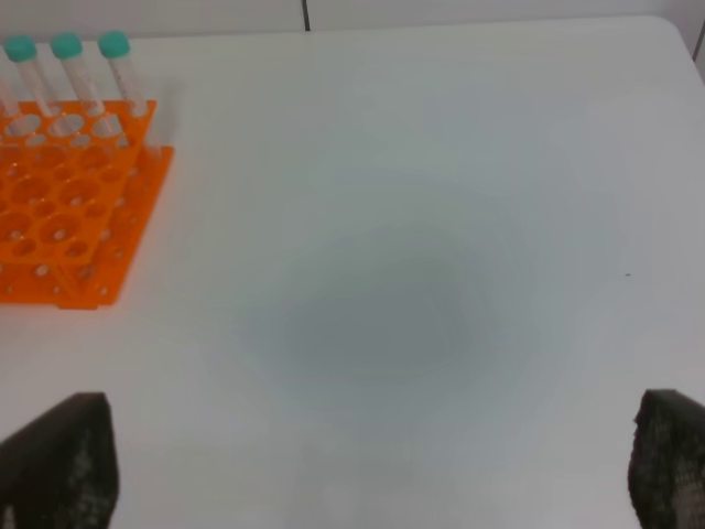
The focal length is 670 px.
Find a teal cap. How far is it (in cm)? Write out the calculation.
Location: (114, 44)
Opposite edges: (109, 32), (118, 57)
Span in pixels = sqrt((118 - 109)^2 + (57 - 32)^2) = 27 px
Real span ≈ 1.9 cm
Depth = focal length * real span / span in pixels = 670 * 1.9 / 27 = 47.1 cm
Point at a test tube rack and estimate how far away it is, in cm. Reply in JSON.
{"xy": [79, 193], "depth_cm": 47.4}
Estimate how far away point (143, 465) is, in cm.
38.5
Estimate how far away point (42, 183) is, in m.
0.484
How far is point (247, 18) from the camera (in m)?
0.669
